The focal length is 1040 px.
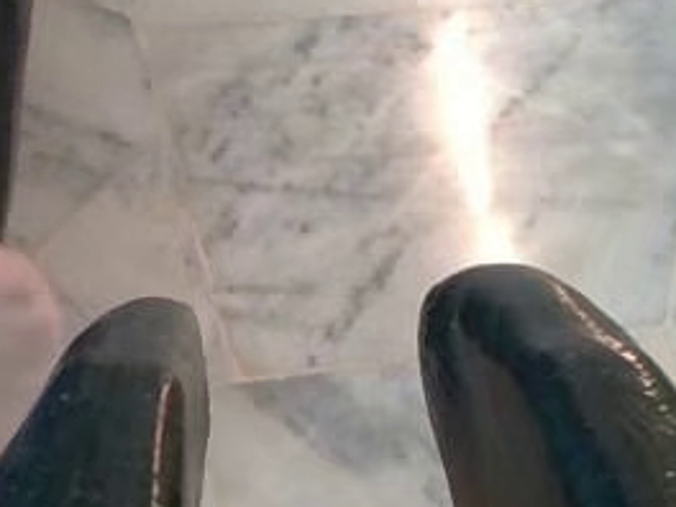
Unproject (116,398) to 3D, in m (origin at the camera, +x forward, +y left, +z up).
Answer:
(0.068, 0.015, -0.010)

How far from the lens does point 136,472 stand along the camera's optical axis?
6.2 cm

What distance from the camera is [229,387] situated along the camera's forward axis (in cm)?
67.2

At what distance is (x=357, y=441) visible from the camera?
0.678 m

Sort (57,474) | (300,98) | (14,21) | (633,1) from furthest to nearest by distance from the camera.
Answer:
(633,1), (300,98), (14,21), (57,474)

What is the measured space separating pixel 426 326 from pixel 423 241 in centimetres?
67.5

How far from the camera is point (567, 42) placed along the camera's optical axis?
90.0 centimetres

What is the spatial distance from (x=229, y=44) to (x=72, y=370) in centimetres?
77.1

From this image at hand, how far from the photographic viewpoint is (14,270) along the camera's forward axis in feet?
1.211

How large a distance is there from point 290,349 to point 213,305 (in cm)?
6.0

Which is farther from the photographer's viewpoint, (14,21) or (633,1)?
(633,1)

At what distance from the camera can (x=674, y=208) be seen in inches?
33.24

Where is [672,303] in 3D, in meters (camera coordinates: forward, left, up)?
(0.801, -0.243, -0.038)

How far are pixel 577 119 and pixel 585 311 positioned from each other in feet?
2.641

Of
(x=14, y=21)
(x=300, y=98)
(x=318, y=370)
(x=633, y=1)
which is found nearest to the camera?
(x=14, y=21)

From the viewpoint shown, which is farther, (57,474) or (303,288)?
(303,288)

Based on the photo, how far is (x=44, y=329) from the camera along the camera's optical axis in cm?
37.5

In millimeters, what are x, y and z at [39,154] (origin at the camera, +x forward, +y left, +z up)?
(734, 216, 73)

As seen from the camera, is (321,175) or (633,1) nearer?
(321,175)

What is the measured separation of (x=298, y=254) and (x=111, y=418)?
2.203ft

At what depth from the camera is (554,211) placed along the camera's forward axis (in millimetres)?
813

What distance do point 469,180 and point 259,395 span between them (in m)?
0.247

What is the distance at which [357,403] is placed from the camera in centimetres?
69.1
